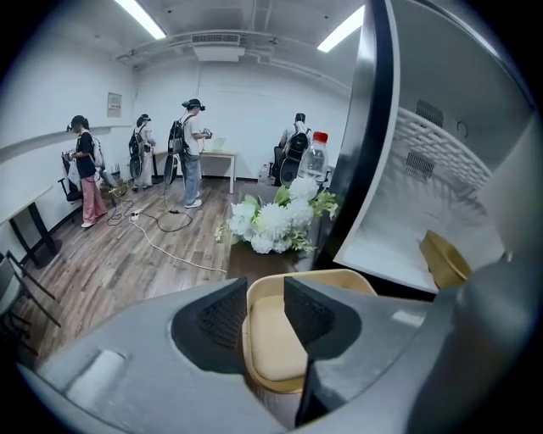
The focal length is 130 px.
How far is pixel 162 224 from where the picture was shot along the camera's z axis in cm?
135.1

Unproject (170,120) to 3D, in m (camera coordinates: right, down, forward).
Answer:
(-2.335, -2.256, 2.201)

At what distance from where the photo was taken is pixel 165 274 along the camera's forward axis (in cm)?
83.2

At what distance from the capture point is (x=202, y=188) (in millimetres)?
2464

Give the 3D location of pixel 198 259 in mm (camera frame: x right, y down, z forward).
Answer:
(-626, 406, 1036)

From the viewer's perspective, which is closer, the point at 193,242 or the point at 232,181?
the point at 193,242

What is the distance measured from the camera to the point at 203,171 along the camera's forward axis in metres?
2.802

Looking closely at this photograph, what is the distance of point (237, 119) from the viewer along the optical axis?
2399mm

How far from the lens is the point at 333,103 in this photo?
230.2 cm

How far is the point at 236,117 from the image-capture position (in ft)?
7.795

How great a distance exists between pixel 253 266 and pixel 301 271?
0.273ft

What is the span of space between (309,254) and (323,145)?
232mm

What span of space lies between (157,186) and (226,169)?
164.4cm

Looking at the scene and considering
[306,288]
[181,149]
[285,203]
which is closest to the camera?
[306,288]

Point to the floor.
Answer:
(111,253)

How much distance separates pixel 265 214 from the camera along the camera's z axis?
0.212 m

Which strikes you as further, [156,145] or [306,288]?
[156,145]

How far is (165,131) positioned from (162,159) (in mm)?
716
